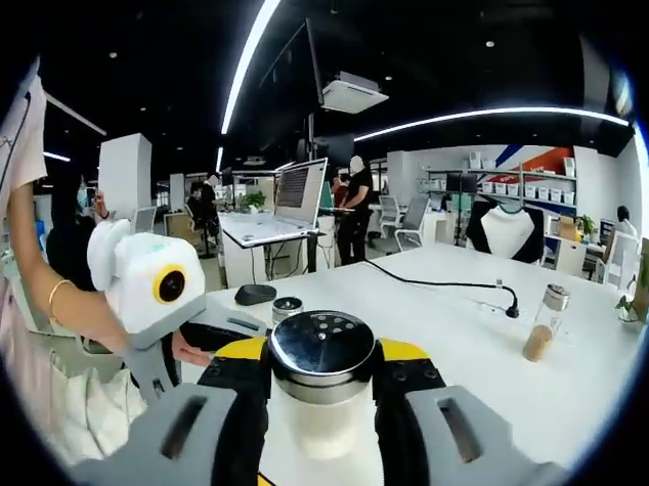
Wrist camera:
> Order point x=494, y=213 and the black mouse at x=255, y=295 by distance to the camera: which is closest? Format: JSON
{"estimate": "black mouse at x=255, y=295"}
> Does the perforated cap at x=323, y=344 appear deeper in the image than the small jar at x=287, y=305? Format: JSON
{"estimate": false}
> Range to point x=216, y=130 (centimeters)? Format: JSON
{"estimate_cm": 419}
> The perforated cap at x=323, y=344 and point x=378, y=186: distance (centimeters)? Format: JSON
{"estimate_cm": 633}
